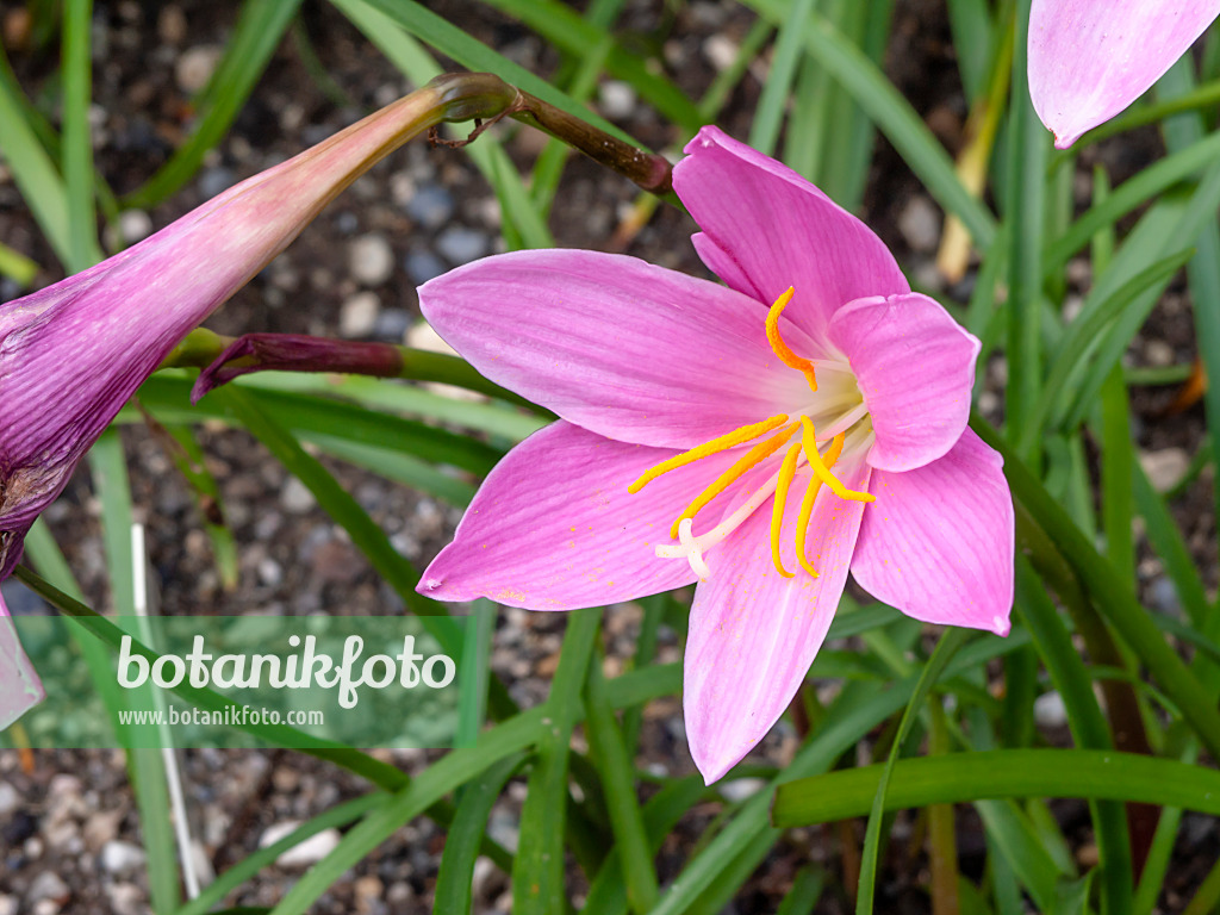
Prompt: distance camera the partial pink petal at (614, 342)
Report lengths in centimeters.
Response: Roughly 17.5 cm.

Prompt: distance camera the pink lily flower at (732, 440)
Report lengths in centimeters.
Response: Roughly 17.6 cm.

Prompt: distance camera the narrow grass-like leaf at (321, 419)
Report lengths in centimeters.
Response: Roughly 21.4 cm.

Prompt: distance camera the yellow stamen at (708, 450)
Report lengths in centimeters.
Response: Roughly 17.5 cm.

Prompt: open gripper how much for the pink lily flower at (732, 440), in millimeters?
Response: Roughly 67 mm.

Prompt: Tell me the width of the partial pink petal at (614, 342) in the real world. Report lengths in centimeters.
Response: Roughly 1.8 cm.

